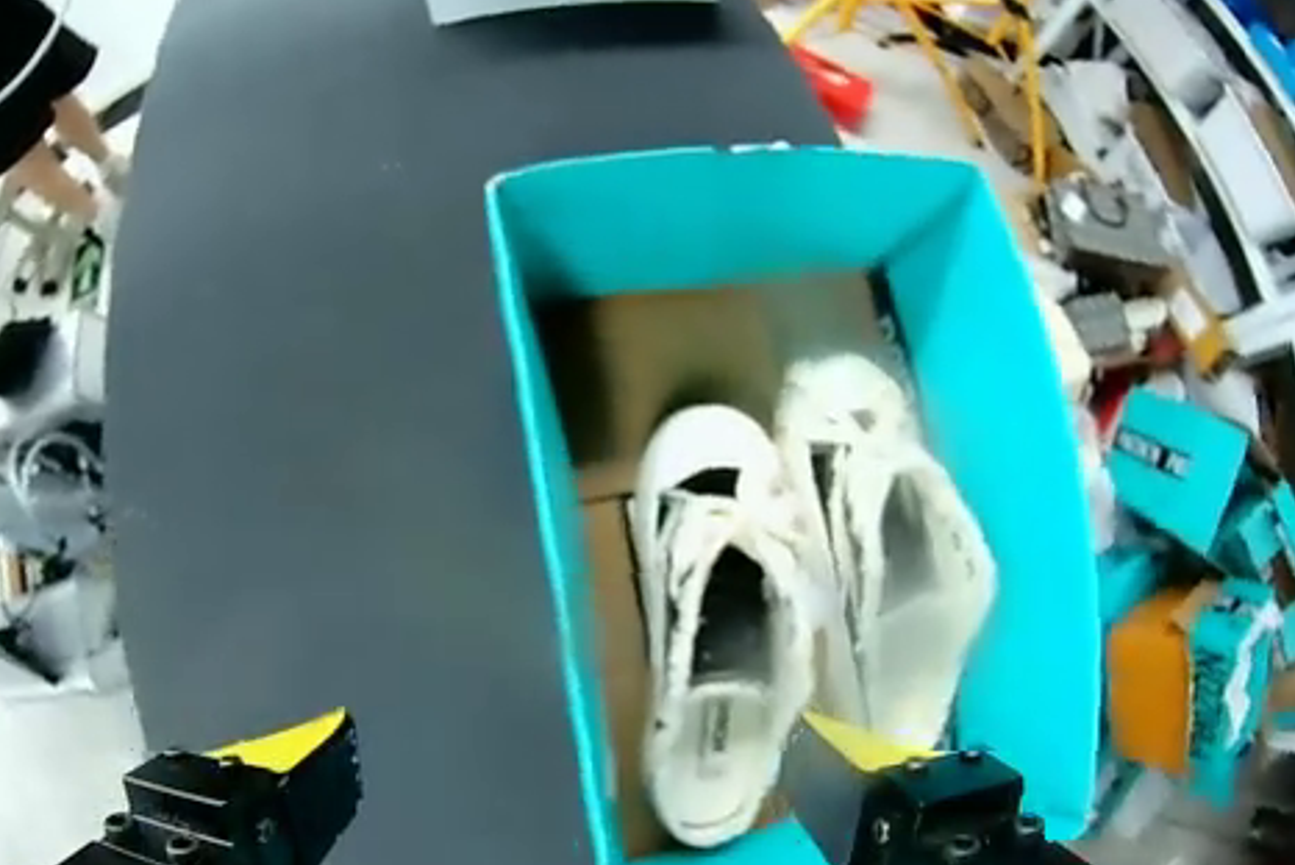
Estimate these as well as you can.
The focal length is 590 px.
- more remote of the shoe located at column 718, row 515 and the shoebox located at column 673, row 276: the shoebox
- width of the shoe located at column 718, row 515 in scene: 0.08 meters
